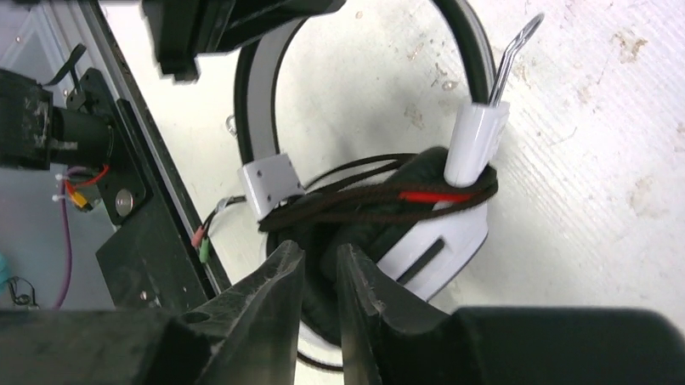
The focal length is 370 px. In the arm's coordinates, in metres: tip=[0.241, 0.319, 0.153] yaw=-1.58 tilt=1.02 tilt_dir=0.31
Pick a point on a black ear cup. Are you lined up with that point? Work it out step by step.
Black ear cup: pixel (319, 238)
Spot straight below the gripper: (409, 239)
Offset right in the image ≈ -0.022 m
Offset up in the image ≈ 0.003 m
Image right, in the arm's axes = (cos(yaw), sin(yaw)) = (cos(-1.58), sin(-1.58)) = (-0.009, -1.000)
Image up, in the arm's axes = (-sin(yaw), cos(yaw)) = (1.000, -0.009)
Move = offset right × image right + offset up × image up = -0.022 × (-0.009, -1.000) + 0.003 × (1.000, -0.009) = (0.003, 0.022) m
Target = tip + move = (0.241, 0.319) + (0.003, 0.022) = (0.244, 0.341) m
Length of the move = √(0.003² + 0.022²) = 0.022 m
Lined up (within 0.02 m)? 0.022 ≥ 0.02, so no
